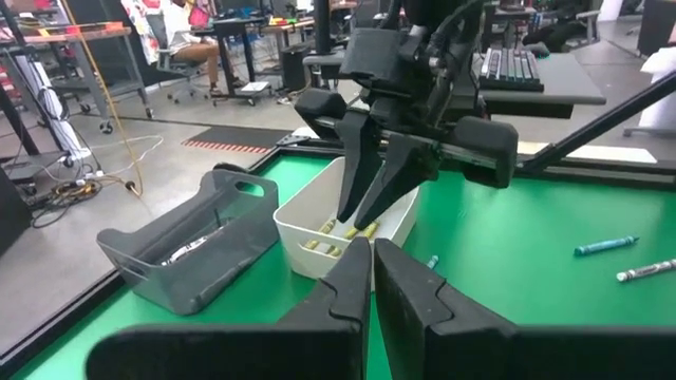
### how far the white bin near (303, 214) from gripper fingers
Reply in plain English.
From the fingertips, the distance to the white bin near (303, 214) comes to 357 millimetres.

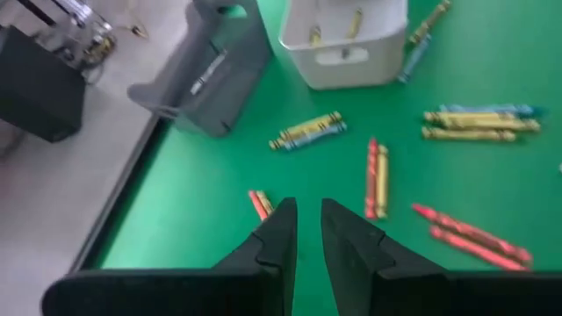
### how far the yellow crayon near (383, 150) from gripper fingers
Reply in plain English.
From the fingertips, the distance to the yellow crayon near (383, 150) comes to 220 millimetres.

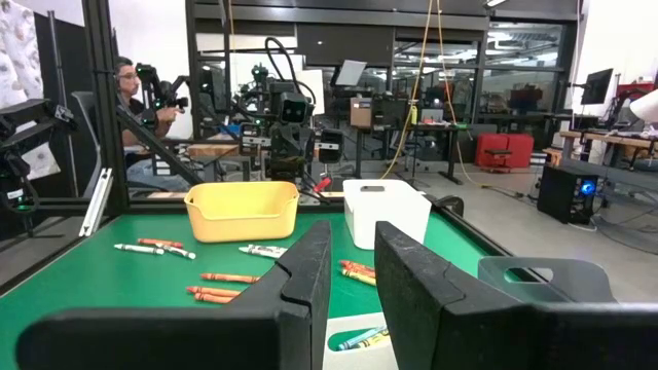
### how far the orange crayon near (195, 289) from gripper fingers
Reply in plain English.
From the fingertips, the distance to the orange crayon near (195, 289) comes to 405 millimetres.

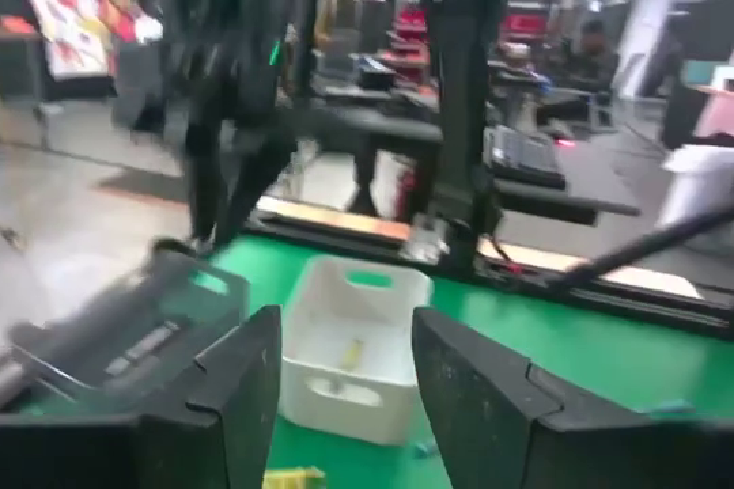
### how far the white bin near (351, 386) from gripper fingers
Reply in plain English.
From the fingertips, the distance to the white bin near (351, 386) comes to 292 millimetres.

